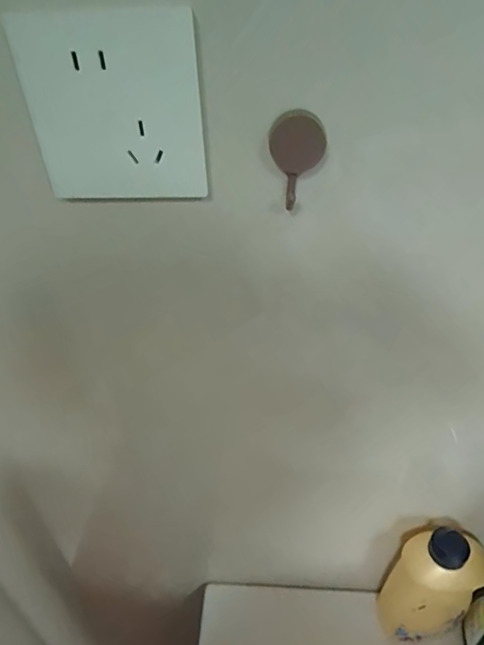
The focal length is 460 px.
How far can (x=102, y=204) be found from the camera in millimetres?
256

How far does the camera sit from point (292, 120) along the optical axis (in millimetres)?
218

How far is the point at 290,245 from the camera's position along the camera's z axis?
0.290m

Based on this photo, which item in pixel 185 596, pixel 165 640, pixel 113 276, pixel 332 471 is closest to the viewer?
pixel 113 276

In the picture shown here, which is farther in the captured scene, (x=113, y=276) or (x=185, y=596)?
(x=185, y=596)

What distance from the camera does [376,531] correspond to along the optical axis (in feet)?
1.561

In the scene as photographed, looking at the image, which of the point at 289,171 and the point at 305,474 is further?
the point at 305,474

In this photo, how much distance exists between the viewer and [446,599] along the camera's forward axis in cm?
42.9

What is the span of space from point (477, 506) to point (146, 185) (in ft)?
1.364

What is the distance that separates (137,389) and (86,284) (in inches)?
4.65

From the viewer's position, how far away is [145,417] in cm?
41.6

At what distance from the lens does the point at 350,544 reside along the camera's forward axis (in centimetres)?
50.0

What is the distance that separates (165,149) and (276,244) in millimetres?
86

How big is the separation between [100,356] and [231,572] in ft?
1.118

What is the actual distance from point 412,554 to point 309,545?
0.389ft

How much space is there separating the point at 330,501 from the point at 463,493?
12.9 cm

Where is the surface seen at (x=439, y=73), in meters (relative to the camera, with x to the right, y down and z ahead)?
(0.153, -0.193, 0.354)

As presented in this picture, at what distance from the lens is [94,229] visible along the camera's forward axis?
26.8cm

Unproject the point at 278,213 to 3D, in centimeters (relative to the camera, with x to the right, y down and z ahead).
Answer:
(2.1, -6.3, 26.5)

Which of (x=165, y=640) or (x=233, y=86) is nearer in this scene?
(x=233, y=86)

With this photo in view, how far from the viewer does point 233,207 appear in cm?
26.4

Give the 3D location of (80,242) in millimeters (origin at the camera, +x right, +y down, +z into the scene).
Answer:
(-97, -48, 274)

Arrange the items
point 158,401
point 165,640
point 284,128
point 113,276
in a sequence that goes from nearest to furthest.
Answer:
point 284,128
point 113,276
point 158,401
point 165,640
